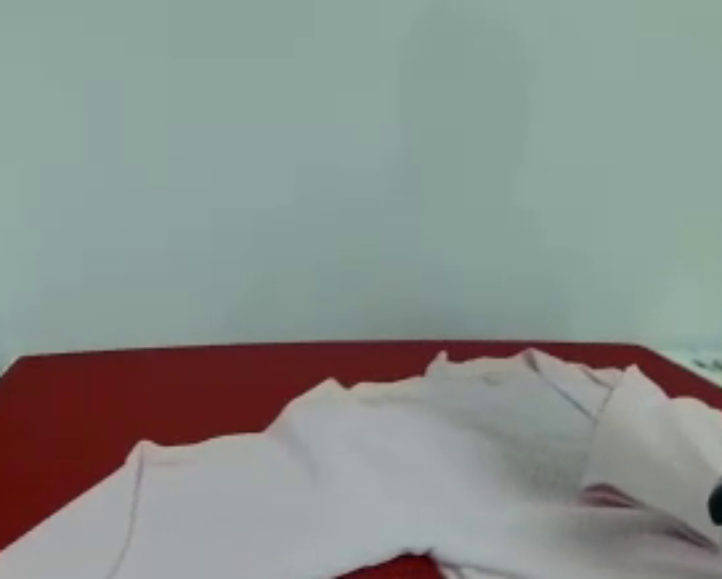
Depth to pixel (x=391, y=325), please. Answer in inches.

24.9 in

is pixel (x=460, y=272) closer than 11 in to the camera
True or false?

false

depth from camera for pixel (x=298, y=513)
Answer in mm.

238 mm

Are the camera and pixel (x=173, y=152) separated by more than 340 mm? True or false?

true

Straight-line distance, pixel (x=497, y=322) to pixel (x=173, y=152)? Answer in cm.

56.0 cm

